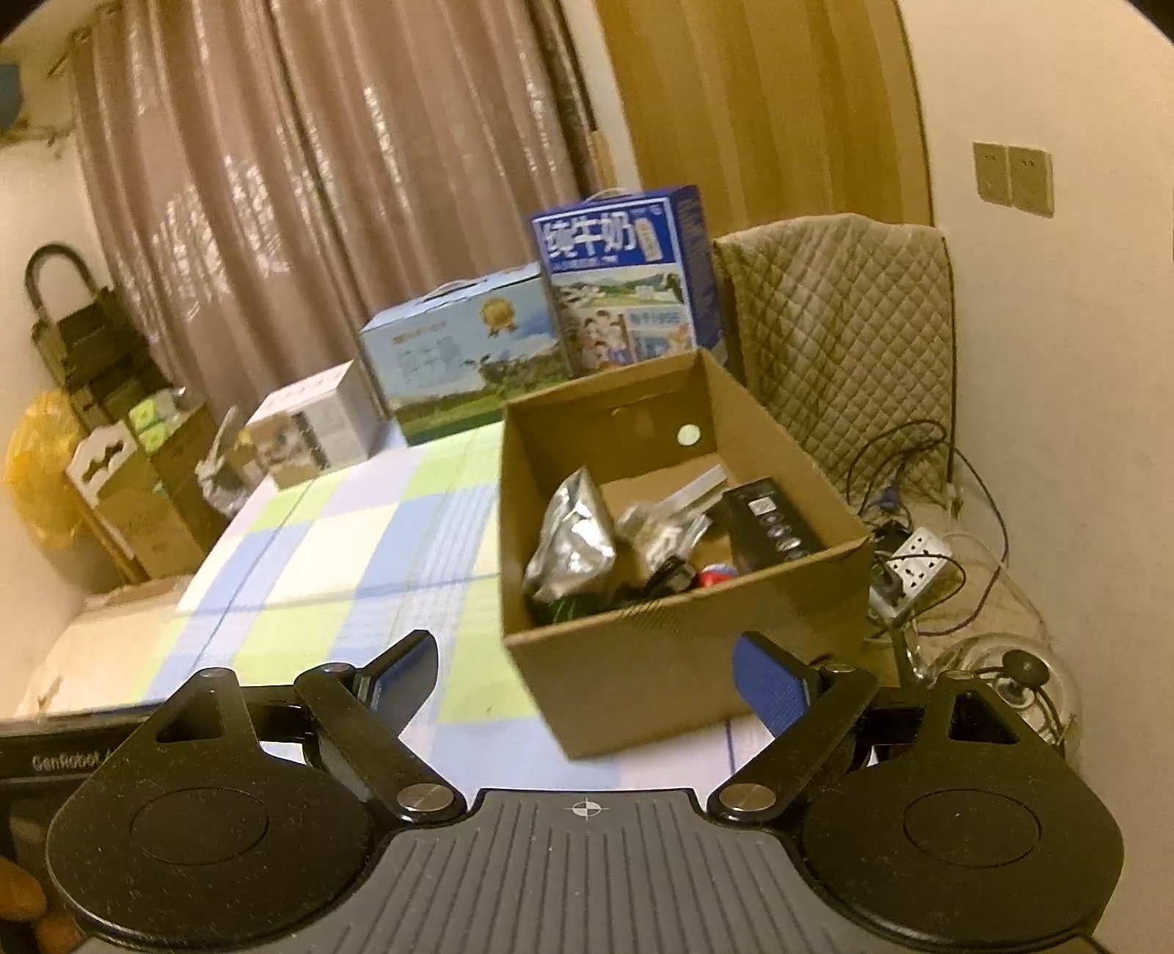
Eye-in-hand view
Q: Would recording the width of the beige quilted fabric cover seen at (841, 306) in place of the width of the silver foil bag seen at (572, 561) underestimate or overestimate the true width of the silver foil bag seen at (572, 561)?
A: Overestimate
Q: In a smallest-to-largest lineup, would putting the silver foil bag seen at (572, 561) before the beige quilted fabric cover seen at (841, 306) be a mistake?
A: No
